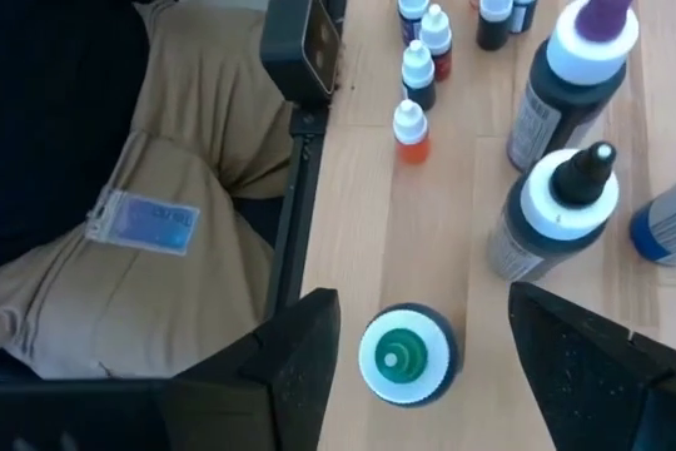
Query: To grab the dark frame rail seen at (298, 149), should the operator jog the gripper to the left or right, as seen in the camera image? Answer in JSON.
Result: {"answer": "left"}
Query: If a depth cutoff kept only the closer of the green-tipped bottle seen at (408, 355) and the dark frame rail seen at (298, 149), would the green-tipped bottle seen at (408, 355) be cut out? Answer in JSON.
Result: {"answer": "no"}
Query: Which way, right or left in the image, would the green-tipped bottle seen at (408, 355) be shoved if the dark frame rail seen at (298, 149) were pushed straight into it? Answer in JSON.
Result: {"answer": "right"}
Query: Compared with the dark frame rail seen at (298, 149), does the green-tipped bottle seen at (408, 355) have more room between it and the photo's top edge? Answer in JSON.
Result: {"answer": "yes"}
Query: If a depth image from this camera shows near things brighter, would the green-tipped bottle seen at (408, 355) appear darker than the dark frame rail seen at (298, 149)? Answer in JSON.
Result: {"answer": "no"}
